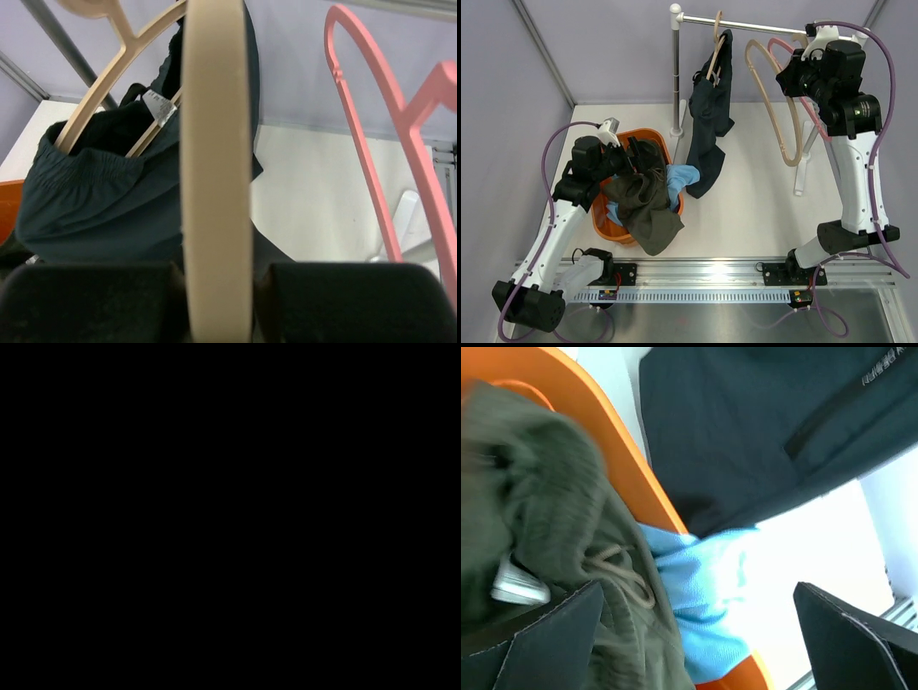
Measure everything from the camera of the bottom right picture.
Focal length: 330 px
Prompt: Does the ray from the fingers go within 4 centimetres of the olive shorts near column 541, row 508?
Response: Nope.

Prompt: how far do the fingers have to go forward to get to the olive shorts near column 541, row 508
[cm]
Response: Approx. 6.5 centimetres.

